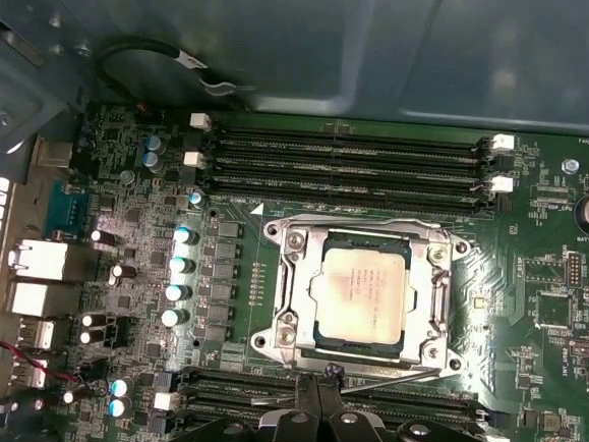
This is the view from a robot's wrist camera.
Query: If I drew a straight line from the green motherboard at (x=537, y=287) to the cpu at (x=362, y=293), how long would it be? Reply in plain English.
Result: I get 3in.
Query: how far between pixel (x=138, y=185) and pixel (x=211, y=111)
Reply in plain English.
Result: Roughly 2in.
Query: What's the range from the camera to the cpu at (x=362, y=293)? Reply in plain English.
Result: The depth is 8in.
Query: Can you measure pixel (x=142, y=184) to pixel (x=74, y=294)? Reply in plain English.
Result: That's roughly 3in.
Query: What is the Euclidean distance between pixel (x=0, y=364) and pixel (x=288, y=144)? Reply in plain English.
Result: About 7in, straight-line.
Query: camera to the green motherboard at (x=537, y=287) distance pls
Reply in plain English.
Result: About 8in.
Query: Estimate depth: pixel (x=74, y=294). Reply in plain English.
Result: Its depth is about 8in.
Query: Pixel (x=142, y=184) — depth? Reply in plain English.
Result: Roughly 9in.
